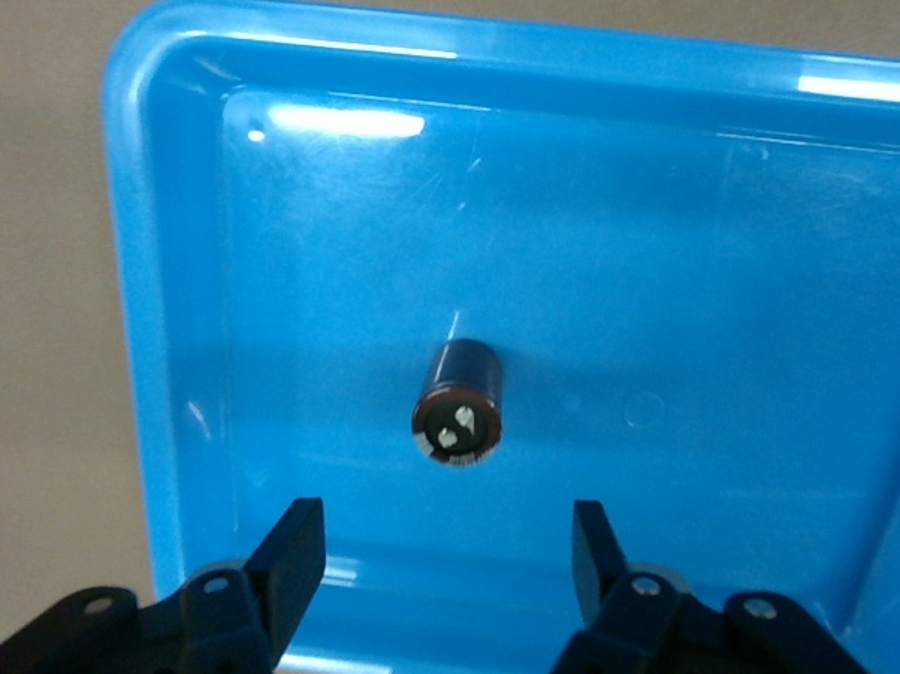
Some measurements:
The left-right offset of the capacitor at pixel column 459, row 405 with respect to the end effector is 0.3 cm to the right.
The vertical component of the capacitor at pixel column 459, row 405's offset from the gripper axis, in the wrist image, is 3.4 cm up.
To bring the tool in line with the blue tray at pixel column 718, row 186, nudge it right.
In camera coordinates, the blue tray at pixel column 718, row 186 has a depth of 20.7 cm.
